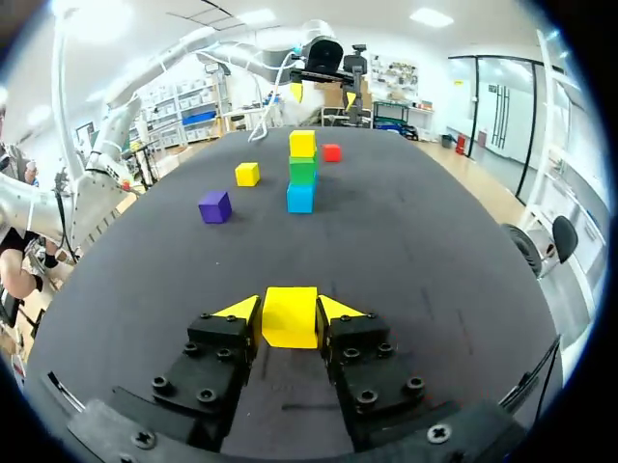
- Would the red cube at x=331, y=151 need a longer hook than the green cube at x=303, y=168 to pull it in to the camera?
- yes
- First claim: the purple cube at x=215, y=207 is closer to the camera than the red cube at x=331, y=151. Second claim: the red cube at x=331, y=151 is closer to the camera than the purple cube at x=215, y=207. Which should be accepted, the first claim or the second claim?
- the first claim
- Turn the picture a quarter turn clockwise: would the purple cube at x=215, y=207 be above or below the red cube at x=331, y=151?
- above
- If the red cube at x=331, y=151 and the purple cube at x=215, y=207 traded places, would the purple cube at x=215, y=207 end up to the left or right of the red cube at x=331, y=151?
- right
